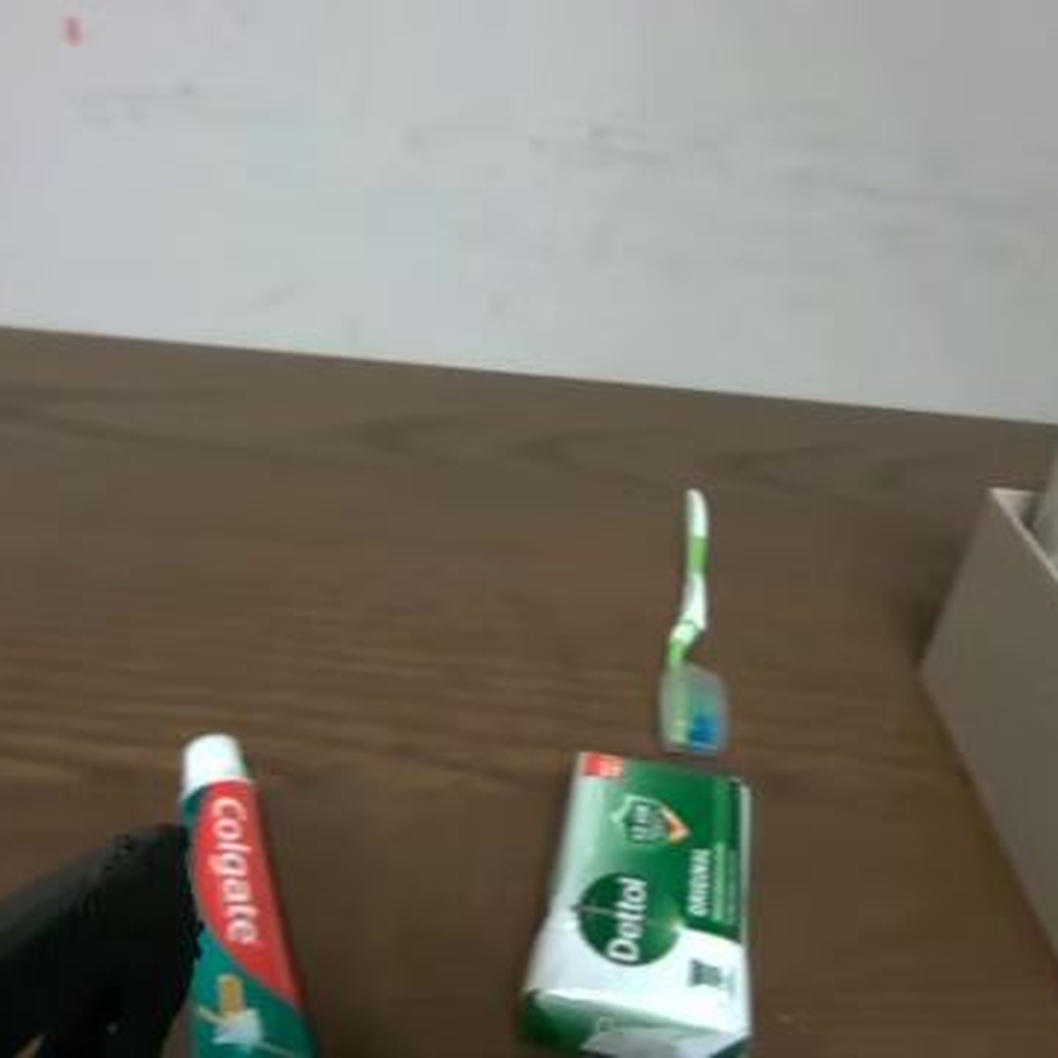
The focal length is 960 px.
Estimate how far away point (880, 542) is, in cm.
49.6
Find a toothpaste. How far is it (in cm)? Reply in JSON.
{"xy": [248, 994], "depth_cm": 22.8}
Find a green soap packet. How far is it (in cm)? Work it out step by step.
Pixel: (639, 985)
Edges: (549, 896), (743, 930)
Span in pixels = sqrt((743 - 549)**2 + (930 - 896)**2) = 197 px
Real span ~ 5.2 cm
Depth = focal length * real span / span in pixels = 960 * 5.2 / 197 = 25.3 cm
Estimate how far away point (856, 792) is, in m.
0.340
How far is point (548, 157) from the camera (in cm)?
54.7
